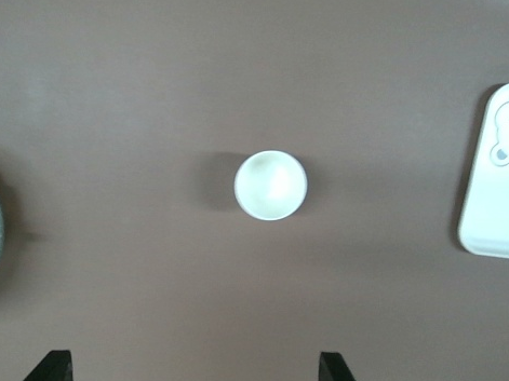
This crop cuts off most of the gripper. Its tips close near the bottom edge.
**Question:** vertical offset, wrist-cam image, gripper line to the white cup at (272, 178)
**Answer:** The TCP, moving up or down in the tool frame to center on the white cup at (272, 178), needs to go 0.08 metres up.

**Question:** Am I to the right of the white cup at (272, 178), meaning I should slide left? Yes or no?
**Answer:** No

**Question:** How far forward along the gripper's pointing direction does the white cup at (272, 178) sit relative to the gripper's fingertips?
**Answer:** Measured along the approach axis, the fingertips are short of the white cup at (272, 178) by 0.31 metres.

